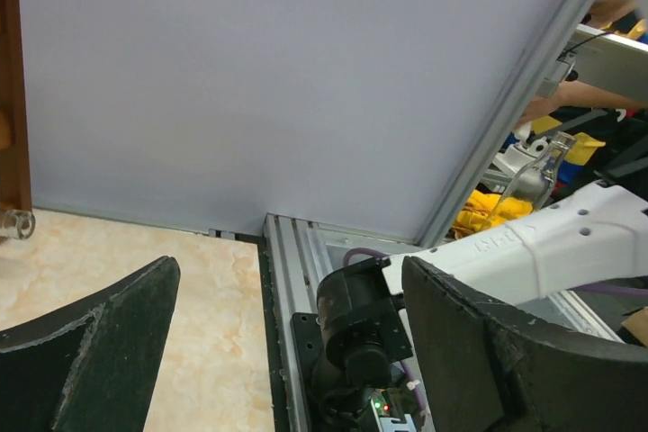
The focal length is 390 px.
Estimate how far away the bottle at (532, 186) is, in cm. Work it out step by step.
True size ≈ 5.8 cm
Endpoints: (515, 175), (547, 196)
Apparent size = sqrt((547 - 515)^2 + (196 - 175)^2) = 38 px
Depth = focal length * true size / apparent size = 390 * 5.8 / 38 = 59.5 cm
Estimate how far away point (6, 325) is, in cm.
36.1
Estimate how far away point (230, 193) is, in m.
0.623
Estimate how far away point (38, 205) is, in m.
0.574
